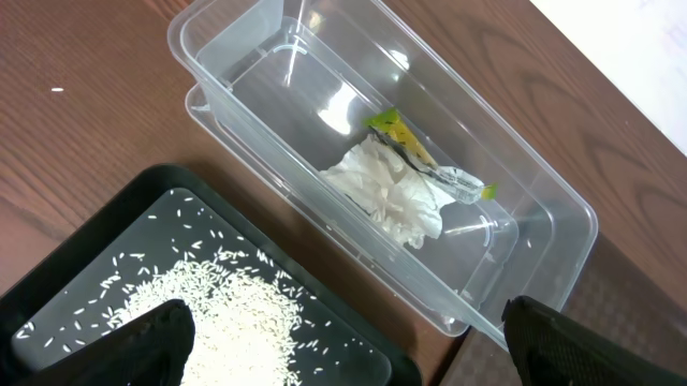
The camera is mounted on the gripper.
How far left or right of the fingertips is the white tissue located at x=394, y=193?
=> right: 1.6 in
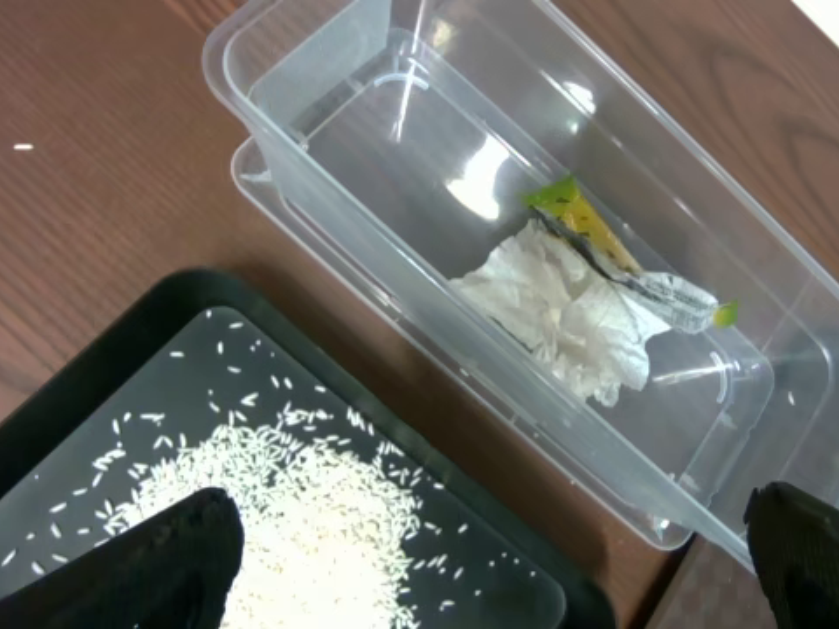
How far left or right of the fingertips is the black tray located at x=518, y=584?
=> right: 0.6 in
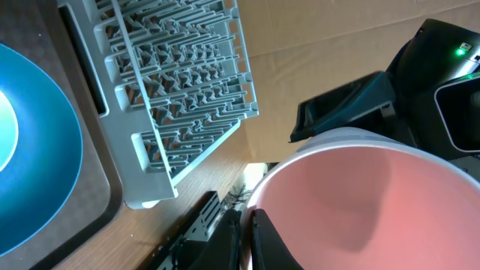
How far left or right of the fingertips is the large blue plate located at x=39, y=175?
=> left: 9.2 in
